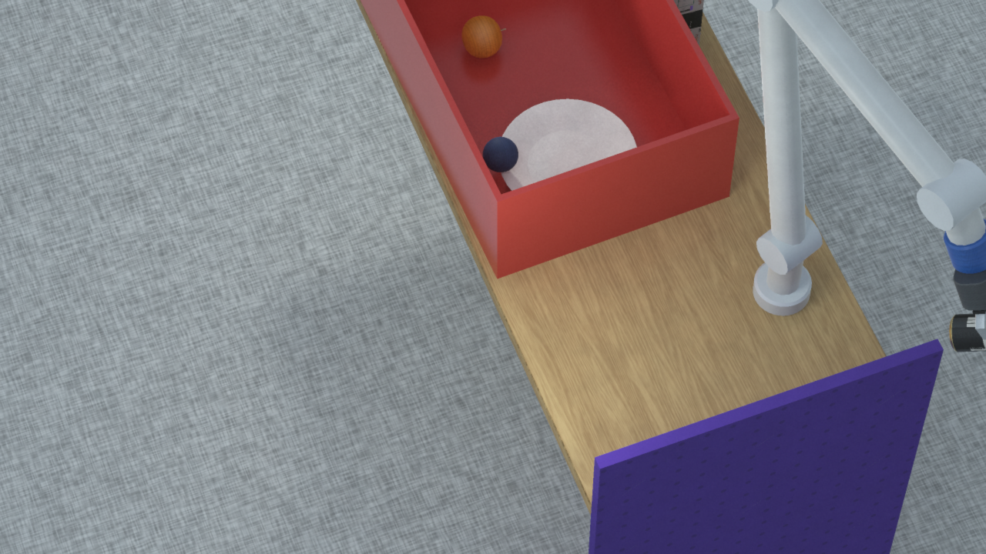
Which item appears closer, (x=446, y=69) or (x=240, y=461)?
(x=446, y=69)

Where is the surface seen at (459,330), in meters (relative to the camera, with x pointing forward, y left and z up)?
(5.238, 0.060, -0.097)

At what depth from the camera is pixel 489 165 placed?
4575 mm

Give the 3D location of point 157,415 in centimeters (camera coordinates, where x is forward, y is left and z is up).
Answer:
(514.5, 59.5, -24.5)

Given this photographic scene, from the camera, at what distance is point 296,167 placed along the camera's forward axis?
17.793 feet

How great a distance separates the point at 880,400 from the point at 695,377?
30.1cm

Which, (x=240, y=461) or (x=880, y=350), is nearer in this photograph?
(x=880, y=350)

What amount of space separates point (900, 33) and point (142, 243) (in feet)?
4.946

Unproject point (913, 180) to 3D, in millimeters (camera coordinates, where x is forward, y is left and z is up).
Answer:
(5409, -783, 180)

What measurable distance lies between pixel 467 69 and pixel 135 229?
0.905m

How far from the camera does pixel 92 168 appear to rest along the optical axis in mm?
5421

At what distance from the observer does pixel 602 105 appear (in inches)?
185.07

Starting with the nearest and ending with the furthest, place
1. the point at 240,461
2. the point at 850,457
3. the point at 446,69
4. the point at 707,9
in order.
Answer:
the point at 850,457 → the point at 446,69 → the point at 240,461 → the point at 707,9

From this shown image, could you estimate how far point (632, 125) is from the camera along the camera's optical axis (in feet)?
15.357

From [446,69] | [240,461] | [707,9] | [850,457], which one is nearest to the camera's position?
[850,457]

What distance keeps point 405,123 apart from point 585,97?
0.828 metres

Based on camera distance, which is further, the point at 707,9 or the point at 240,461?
the point at 707,9

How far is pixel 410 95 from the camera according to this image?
4.686 meters

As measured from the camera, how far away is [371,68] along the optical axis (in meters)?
5.542

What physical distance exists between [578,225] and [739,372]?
0.337m

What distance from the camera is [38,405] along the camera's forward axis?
515.6 centimetres

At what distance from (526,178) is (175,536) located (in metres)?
0.945

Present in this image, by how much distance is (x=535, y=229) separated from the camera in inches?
175.38
